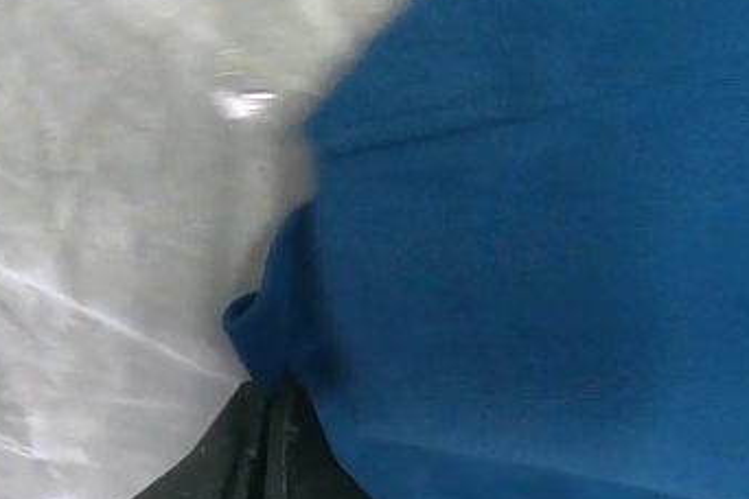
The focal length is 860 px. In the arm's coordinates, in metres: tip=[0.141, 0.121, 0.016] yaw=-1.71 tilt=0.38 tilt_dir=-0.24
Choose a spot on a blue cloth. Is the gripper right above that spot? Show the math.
Blue cloth: pixel (627, 279)
Going straight down, the gripper lands at: (271, 378)
Offset right in the picture ~ 0.052 m
Offset up in the picture ~ 0.030 m
Picture right, in the arm's axes = (cos(yaw), sin(yaw)) = (cos(-1.71), sin(-1.71)) = (-0.139, -0.990)
Picture up, in the arm's axes = (-sin(yaw), cos(yaw)) = (0.990, -0.139)
Move = offset right * picture right + offset up * picture up = 0.052 * (-0.139, -0.990) + 0.030 * (0.990, -0.139) = (0.022, -0.056) m
Goal = tip + move = (0.141, 0.121) + (0.022, -0.056) = (0.163, 0.065) m
Length of the move = sqrt(0.022**2 + (-0.056)**2) = 0.060 m
Lined up (within 0.02 m)? 0.060 >= 0.02, so no
